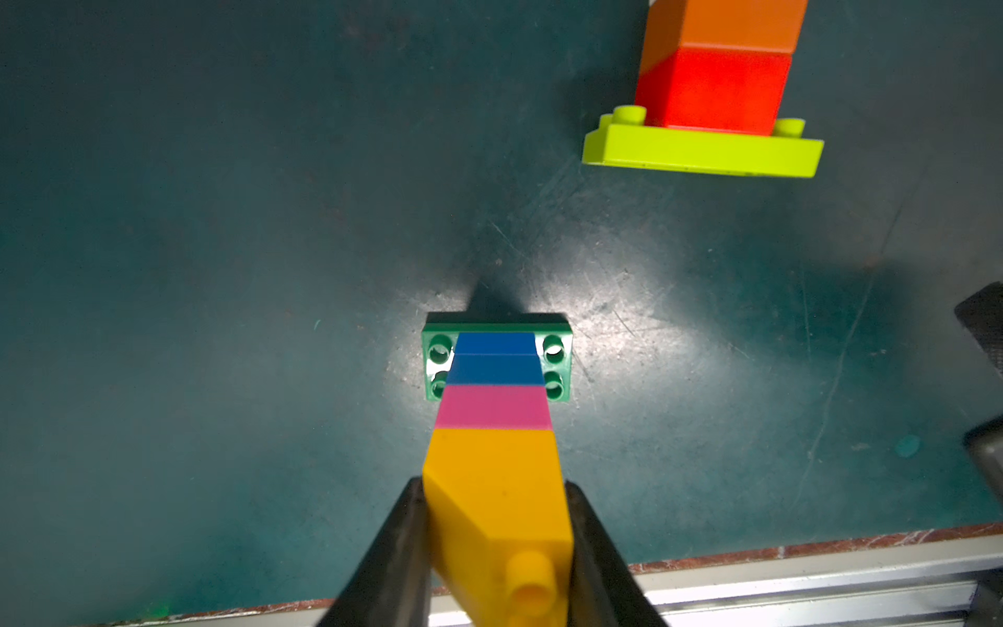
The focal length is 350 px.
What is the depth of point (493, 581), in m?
0.06
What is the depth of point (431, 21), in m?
0.11
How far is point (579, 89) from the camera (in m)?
0.11
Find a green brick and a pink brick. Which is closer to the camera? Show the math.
Green brick: at (440, 334), depth ~ 13.0 cm
Pink brick: at (475, 406), depth ~ 9.1 cm
Comparison: 9.1 < 13.0
Closer: pink brick
